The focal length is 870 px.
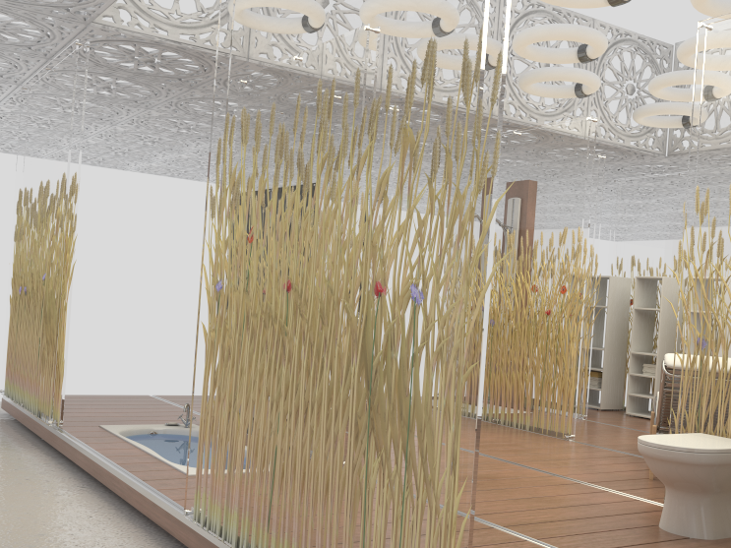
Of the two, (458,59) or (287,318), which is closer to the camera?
(458,59)

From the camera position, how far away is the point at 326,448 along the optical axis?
2.75 meters

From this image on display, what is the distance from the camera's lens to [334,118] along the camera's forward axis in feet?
9.41

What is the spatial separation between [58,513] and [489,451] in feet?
9.91

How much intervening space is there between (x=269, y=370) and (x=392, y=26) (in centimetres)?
127

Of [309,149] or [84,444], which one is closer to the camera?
[309,149]

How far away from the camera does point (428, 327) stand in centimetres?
234

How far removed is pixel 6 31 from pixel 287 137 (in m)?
4.34

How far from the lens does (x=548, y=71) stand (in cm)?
749

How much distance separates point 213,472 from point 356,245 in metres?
1.32

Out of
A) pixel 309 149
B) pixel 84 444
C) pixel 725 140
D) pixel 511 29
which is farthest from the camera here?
pixel 511 29

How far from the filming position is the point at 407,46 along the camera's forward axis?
2.54m

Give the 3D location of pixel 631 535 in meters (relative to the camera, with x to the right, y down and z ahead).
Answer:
(1.22, 1.20, 3.94)

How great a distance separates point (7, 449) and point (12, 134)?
20.7ft

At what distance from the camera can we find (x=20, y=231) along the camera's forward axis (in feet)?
23.3

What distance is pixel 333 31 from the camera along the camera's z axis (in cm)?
292

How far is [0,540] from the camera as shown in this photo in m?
3.76

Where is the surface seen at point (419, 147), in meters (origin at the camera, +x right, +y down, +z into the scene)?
(0.15, -0.35, 2.45)

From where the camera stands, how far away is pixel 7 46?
6954mm

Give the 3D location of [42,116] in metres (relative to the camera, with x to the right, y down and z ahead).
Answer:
(-2.44, -1.19, 6.66)

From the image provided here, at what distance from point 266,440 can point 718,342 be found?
8.33ft

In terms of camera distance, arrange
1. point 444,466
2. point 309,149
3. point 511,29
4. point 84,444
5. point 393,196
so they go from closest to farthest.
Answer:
point 444,466, point 393,196, point 309,149, point 84,444, point 511,29

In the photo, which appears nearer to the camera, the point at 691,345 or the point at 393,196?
the point at 393,196
